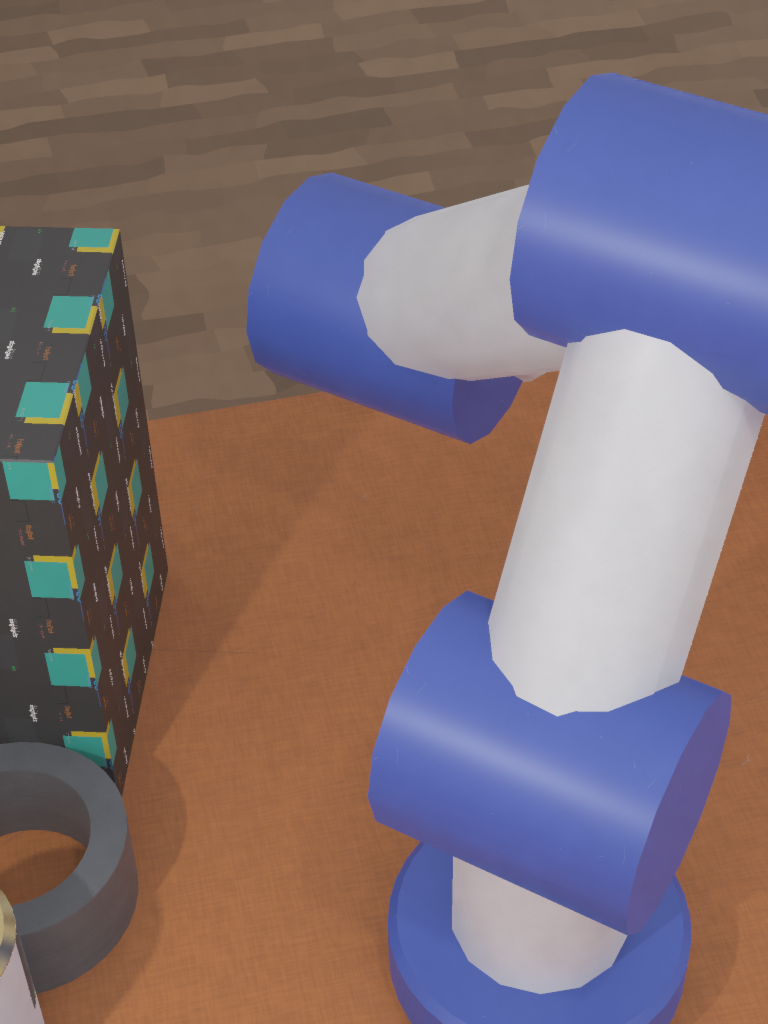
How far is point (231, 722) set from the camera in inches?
37.06

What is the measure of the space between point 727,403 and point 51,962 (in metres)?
0.40

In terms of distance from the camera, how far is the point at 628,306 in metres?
0.65

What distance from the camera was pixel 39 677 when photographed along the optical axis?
2.750ft

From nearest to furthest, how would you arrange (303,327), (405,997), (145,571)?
(405,997), (303,327), (145,571)

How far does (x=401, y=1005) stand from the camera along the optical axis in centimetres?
81.8

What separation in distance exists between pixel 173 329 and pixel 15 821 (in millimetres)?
1604

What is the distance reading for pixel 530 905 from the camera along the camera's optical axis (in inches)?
29.23

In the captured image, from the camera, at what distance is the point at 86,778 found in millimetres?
856

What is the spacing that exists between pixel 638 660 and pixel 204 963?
28.1 cm

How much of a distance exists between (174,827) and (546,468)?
12.40 inches

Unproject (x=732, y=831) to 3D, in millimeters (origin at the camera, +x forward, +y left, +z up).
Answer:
(888, -170, -156)

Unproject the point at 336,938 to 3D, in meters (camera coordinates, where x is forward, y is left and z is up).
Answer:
(0.848, 0.022, -0.199)

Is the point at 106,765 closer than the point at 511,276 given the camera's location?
No

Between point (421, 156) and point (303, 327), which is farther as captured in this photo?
point (421, 156)

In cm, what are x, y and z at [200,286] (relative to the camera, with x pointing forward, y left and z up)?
(250.5, 25.2, 31.0)

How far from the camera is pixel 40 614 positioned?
808 millimetres

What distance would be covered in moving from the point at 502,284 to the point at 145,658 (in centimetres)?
33.1

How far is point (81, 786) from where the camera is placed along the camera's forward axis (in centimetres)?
85.3

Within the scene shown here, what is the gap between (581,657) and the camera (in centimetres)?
68.3

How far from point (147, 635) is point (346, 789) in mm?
140

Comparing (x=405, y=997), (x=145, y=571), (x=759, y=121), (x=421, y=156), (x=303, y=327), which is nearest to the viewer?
(x=759, y=121)
